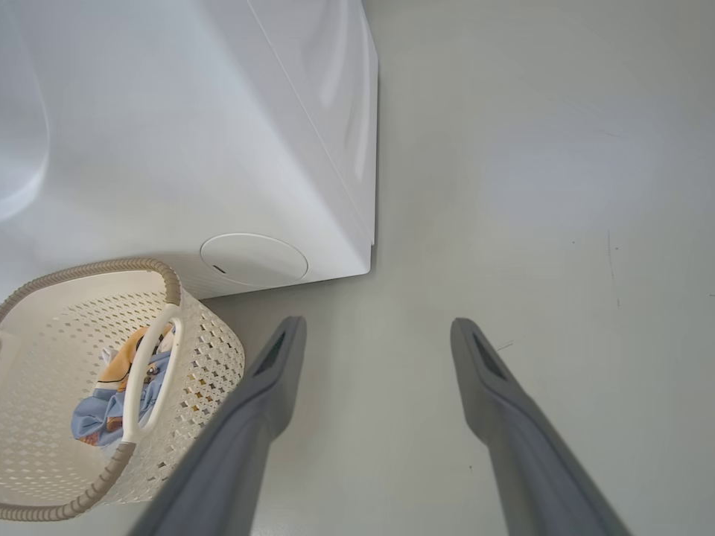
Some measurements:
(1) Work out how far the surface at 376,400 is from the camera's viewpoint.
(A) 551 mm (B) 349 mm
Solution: B
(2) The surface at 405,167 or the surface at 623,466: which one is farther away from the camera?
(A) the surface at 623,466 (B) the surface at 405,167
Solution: B
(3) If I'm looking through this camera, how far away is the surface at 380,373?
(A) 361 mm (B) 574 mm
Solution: A
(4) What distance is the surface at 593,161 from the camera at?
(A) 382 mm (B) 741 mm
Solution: A
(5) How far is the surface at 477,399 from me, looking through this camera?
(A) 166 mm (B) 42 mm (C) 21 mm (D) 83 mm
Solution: D
